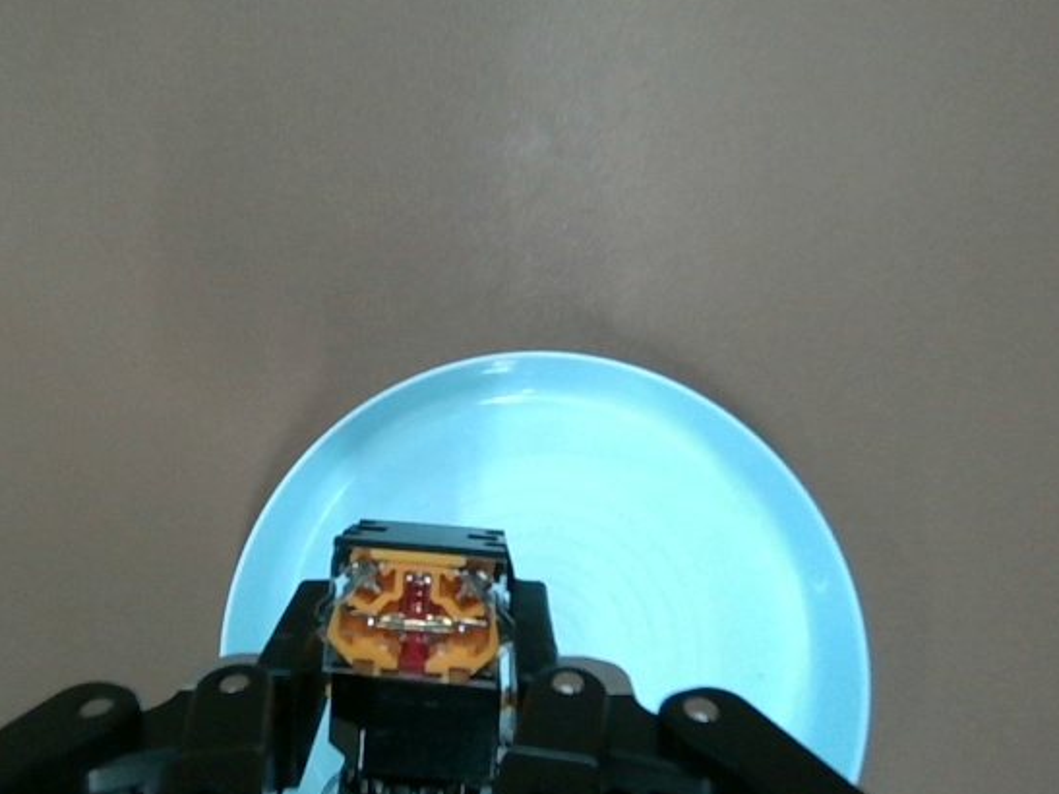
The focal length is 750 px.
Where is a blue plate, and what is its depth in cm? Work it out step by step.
Location: (690, 566)
Endpoints: (284, 480), (857, 595)
Apparent size = √((857 - 284)² + (595 - 480)²) = 584 px
Physical size ≈ 16.6 cm
Depth = focal length · physical size / apparent size = 750 · 16.6 / 584 = 21.3 cm
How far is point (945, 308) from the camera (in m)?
0.232
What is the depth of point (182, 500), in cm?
24.0
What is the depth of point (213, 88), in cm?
24.7
